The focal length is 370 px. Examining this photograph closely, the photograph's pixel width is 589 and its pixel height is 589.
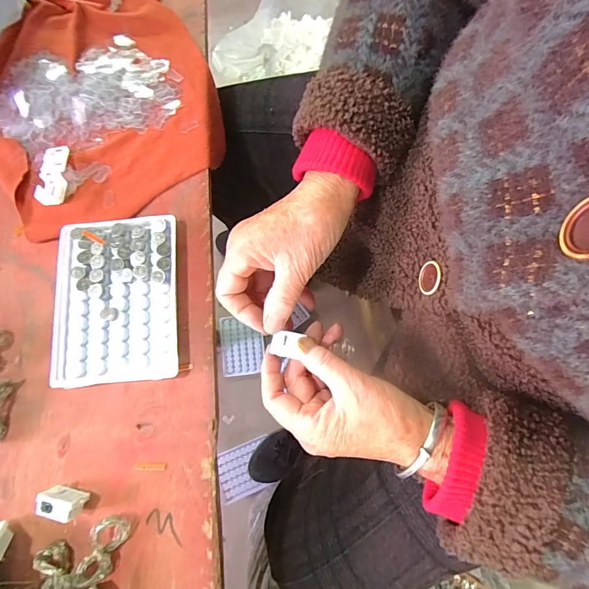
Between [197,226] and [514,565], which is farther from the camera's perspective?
[197,226]

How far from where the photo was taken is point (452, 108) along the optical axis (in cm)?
18.8

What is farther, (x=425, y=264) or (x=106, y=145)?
(x=106, y=145)

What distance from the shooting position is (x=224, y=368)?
819mm

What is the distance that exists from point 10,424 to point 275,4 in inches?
31.58

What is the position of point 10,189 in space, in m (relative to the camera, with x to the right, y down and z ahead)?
(-0.250, -0.093, 0.327)

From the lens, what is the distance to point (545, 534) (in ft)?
0.680

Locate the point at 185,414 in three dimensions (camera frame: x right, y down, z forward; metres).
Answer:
(-0.081, 0.090, 0.279)

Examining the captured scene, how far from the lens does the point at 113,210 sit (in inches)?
12.65

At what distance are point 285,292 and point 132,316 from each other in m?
0.124

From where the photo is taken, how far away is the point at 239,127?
394 millimetres

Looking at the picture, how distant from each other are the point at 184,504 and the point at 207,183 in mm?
256

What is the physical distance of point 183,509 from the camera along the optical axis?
0.265 m

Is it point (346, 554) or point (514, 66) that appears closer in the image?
point (514, 66)

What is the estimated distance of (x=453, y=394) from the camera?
11.79 inches

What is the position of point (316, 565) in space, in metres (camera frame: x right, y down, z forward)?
(0.018, 0.222, 0.305)

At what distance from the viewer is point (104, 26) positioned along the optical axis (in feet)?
1.217

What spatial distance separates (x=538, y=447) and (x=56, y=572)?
31.8cm

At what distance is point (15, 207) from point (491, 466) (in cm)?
41.2

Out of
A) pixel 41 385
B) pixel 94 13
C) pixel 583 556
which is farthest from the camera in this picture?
pixel 94 13

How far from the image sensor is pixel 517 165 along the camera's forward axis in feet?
0.507

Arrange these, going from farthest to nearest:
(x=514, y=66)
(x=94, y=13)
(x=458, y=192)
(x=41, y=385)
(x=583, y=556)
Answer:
1. (x=94, y=13)
2. (x=41, y=385)
3. (x=583, y=556)
4. (x=458, y=192)
5. (x=514, y=66)

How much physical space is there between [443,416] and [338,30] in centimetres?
28.4
